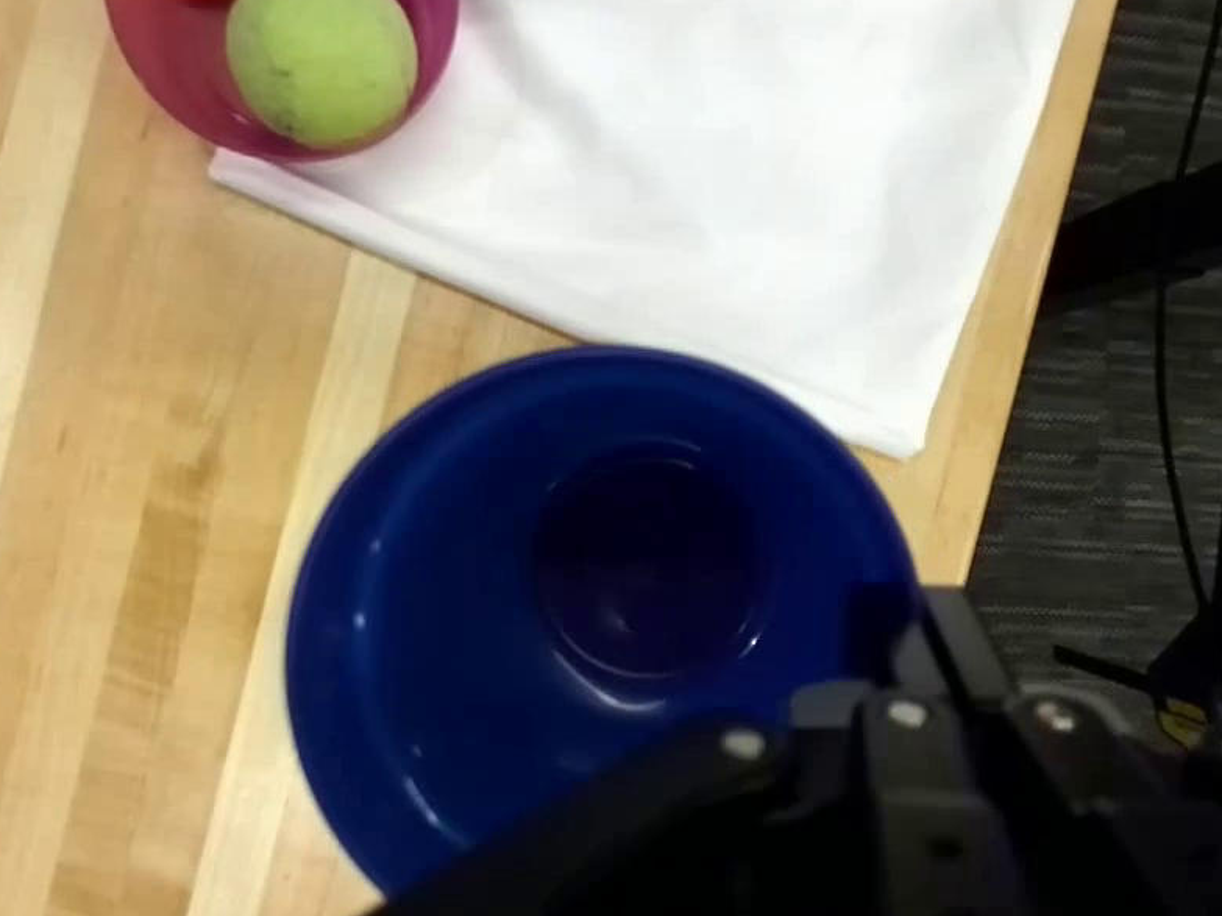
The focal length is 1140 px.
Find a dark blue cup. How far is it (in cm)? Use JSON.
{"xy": [417, 607], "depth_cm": 19.3}
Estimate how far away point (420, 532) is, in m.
0.190
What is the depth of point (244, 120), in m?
0.420
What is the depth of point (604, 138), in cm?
46.5
